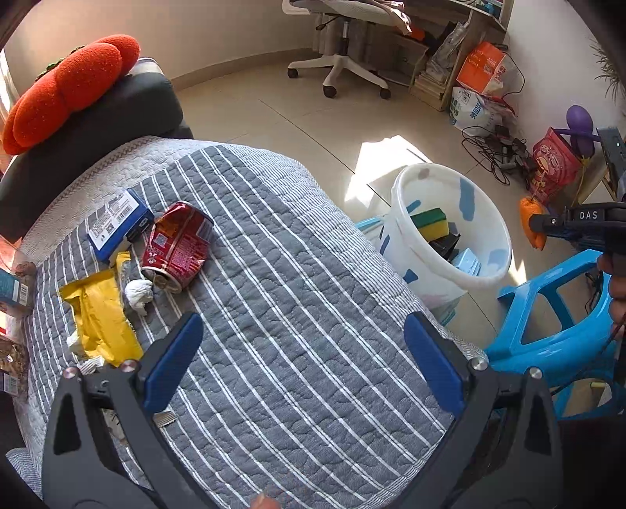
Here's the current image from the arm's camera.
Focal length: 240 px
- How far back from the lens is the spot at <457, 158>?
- About 0.826m.
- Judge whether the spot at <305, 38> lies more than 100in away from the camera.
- No.
